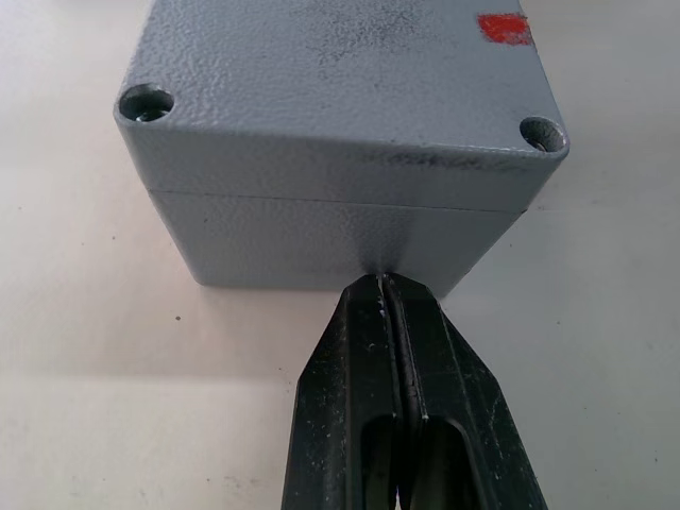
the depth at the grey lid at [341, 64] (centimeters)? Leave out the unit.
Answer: 6.8
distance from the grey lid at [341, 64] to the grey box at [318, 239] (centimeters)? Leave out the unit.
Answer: 3.2
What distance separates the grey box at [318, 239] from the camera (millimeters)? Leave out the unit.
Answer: 82
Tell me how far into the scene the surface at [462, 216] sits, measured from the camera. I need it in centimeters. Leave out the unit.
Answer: 7.8
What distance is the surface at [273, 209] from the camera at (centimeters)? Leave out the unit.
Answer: 7.5
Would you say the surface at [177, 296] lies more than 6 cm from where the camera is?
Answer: yes
